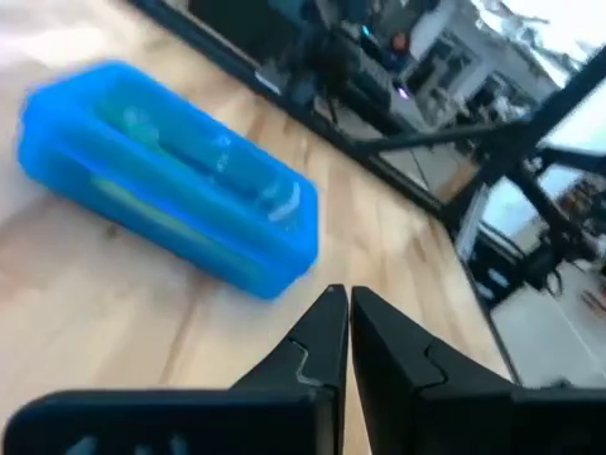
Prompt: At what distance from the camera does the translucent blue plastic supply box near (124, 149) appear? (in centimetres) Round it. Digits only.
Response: 23

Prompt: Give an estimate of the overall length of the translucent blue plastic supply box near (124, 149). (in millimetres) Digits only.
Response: 187

